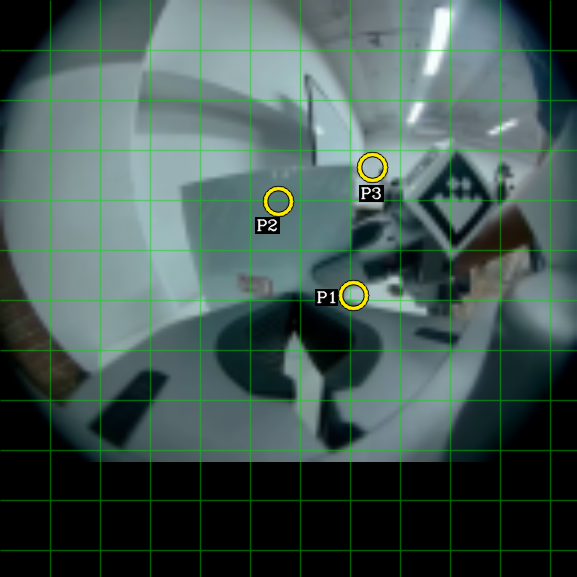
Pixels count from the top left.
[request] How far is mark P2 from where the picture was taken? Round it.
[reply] 14 centimeters
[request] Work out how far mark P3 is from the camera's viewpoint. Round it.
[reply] 385 centimeters
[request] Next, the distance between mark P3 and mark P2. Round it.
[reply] 503 centimeters
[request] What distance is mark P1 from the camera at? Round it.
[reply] 36 centimeters
